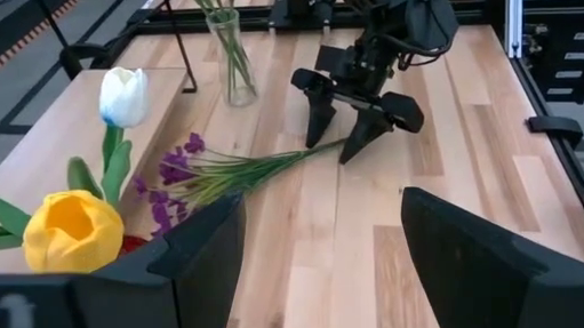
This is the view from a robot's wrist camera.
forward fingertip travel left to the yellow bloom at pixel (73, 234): 1.5 cm
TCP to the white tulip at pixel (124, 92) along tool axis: 16.5 cm
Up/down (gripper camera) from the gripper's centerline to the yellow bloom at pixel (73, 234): down
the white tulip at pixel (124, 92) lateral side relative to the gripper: left
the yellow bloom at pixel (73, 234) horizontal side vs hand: left
